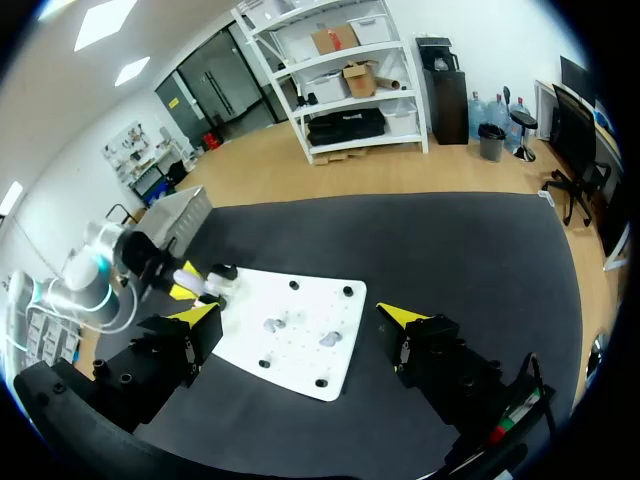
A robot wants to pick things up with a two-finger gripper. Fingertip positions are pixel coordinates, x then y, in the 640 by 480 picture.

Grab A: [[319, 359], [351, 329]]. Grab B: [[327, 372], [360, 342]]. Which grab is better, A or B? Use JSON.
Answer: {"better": "A", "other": "slips"}

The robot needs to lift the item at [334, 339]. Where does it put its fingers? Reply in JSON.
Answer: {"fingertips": [[325, 362], [343, 324]]}

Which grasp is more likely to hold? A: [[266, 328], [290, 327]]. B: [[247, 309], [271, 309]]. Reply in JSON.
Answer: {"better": "A", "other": "misses"}

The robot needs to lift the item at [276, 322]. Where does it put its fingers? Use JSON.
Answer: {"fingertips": [[267, 333], [288, 321]]}

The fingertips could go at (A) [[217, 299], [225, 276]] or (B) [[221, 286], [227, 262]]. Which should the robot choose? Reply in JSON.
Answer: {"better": "B", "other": "finger_hits_object"}

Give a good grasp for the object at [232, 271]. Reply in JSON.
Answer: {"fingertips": [[226, 260], [230, 289]]}

